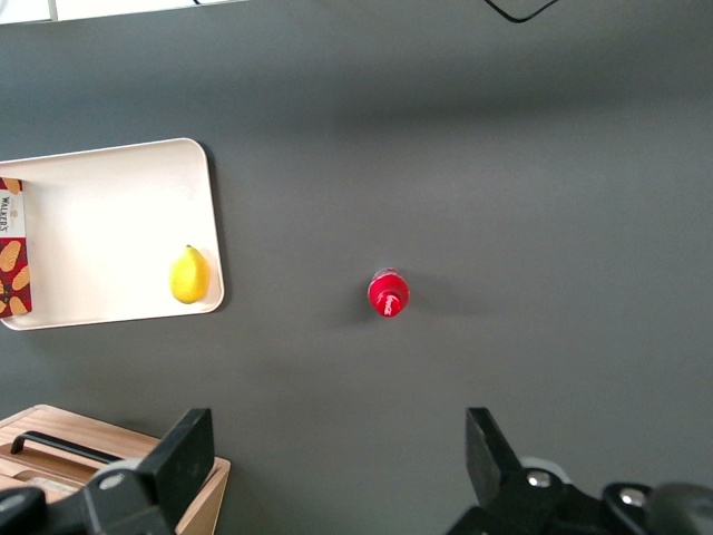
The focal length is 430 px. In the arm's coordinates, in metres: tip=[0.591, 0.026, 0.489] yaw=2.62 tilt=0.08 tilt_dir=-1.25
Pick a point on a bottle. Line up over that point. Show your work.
Bottle: at (387, 292)
Going straight down, the gripper lands at: (373, 289)
Error right in the picture ≈ 0.017 m
Error up in the picture ≈ -0.001 m
Picture right, in the arm's axes = (cos(yaw), sin(yaw)) = (cos(2.62), sin(2.62)) = (-0.867, 0.498)
Picture up, in the arm's axes = (-sin(yaw), cos(yaw)) = (-0.498, -0.867)
Move = error right × picture right + error up × picture up = 0.017 × (-0.867, 0.498) + (-0.001) × (-0.498, -0.867) = (-0.014, 0.009) m
Goal = tip + move = (0.591, 0.026) + (-0.014, 0.009) = (0.577, 0.035) m
Distance to move = √((-0.014)² + 0.009²) = 0.017 m
Already lined up (within 0.02 m)? 0.017 < 0.02, so yes
